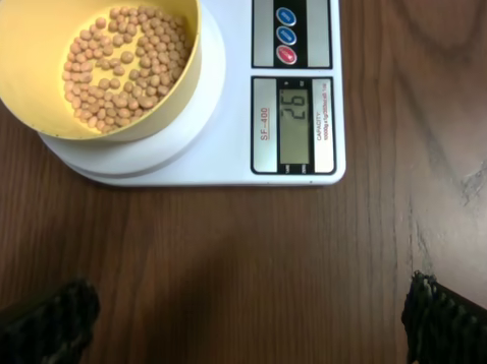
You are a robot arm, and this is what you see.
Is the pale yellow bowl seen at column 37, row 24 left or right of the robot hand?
Left
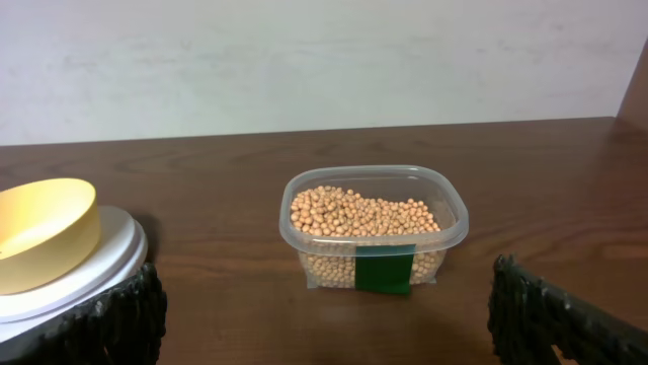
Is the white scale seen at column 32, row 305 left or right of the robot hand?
Left
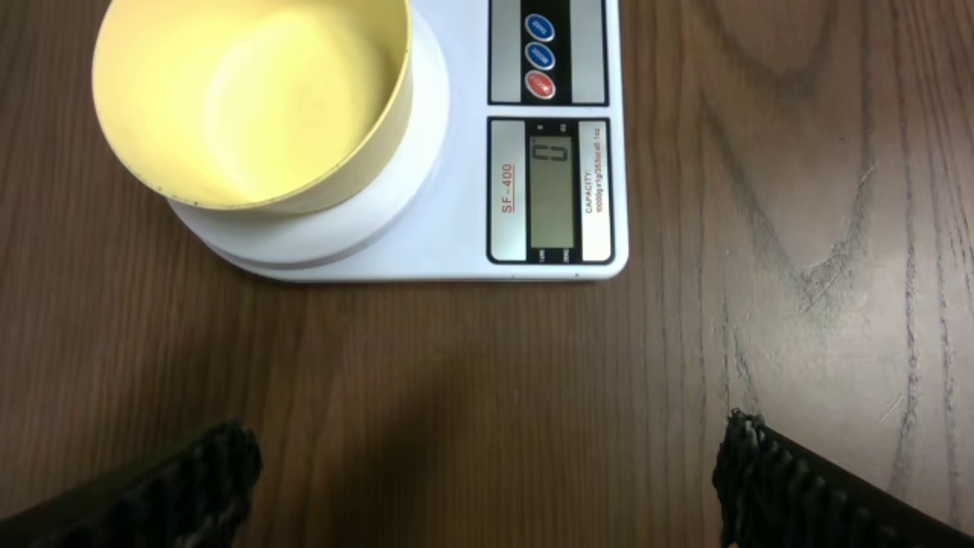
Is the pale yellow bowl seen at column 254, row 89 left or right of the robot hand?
Left
